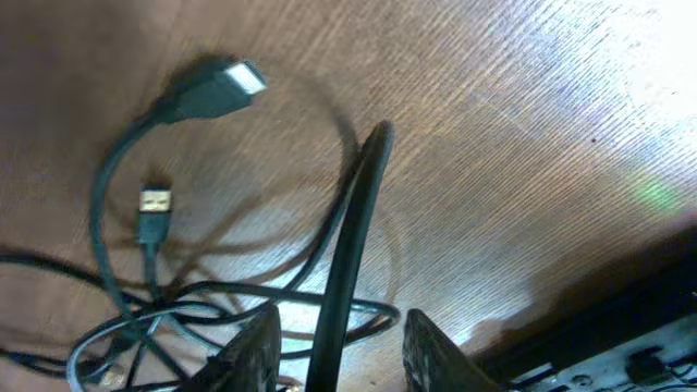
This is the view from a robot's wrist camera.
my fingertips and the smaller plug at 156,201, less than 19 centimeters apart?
Yes
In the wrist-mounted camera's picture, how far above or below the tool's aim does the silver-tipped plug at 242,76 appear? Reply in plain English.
Offset is 5.6 centimeters up.
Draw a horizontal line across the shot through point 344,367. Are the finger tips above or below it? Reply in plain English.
In the shot, the finger tips are above point 344,367.
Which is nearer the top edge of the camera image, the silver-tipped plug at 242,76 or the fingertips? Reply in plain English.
The silver-tipped plug at 242,76 is closer to the top edge than the fingertips.
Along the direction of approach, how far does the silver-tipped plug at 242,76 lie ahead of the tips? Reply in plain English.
Something like 7.2 centimeters.
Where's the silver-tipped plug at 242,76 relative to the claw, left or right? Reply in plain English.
Should be left.
